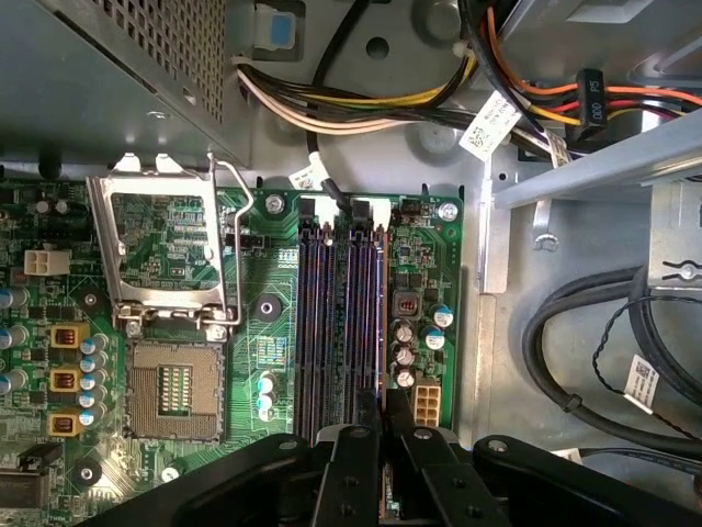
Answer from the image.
sensor-to-surface at <52, 456> distance (centimeters):
18.4
distant one of the open processor socket seen at <166, 384>, the surface at <29, 40>:
open processor socket seen at <166, 384>
Euclidean distance the open processor socket seen at <166, 384> to the ram seen at <381, 331> (centimeters):
9.5
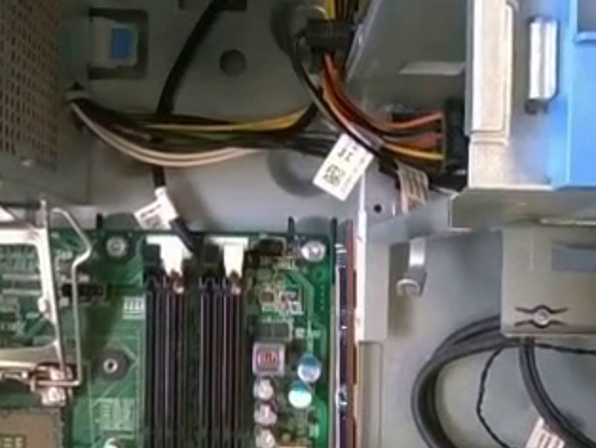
sensor-to-ram seen at <346, 367> distance (centimeters):
26.4
Euclidean distance the ram seen at <346, 367> to the surface at <555, 281> (centimeters):
7.7
